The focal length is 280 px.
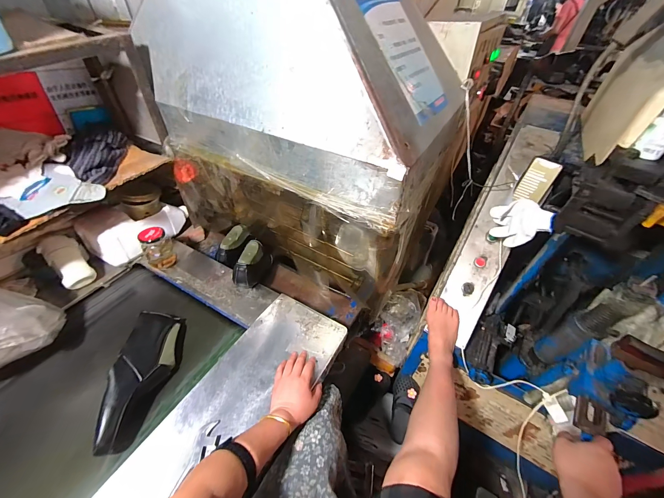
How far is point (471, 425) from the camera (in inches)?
41.04

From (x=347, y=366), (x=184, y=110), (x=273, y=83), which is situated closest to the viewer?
(x=273, y=83)

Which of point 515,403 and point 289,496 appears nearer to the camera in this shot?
point 289,496

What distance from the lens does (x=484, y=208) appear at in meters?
0.918

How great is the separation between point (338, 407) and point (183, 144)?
0.830 metres

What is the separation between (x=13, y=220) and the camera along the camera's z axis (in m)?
0.605

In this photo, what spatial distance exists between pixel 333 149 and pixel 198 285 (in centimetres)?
57.2

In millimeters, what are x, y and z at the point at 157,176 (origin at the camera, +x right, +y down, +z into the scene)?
(-613, -255, 995)

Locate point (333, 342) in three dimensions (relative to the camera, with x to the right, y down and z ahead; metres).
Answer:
(0.005, 0.237, 0.716)

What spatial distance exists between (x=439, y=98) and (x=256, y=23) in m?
0.439

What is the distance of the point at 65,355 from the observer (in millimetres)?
697

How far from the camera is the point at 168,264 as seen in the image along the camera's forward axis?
2.922 feet

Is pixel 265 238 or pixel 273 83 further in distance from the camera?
pixel 265 238

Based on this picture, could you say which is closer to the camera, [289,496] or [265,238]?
[289,496]

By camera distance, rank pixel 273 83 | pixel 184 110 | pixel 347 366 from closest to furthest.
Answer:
1. pixel 273 83
2. pixel 184 110
3. pixel 347 366

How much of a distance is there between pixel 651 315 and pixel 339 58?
93.3 centimetres

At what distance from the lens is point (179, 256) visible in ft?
3.259

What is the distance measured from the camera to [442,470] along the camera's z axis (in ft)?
1.760

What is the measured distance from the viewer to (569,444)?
0.500m

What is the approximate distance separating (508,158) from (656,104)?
1.272ft

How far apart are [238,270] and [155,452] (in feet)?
1.394

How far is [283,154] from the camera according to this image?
2.132 feet

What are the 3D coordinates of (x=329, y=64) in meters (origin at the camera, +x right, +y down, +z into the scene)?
(-0.005, -0.339, 0.521)
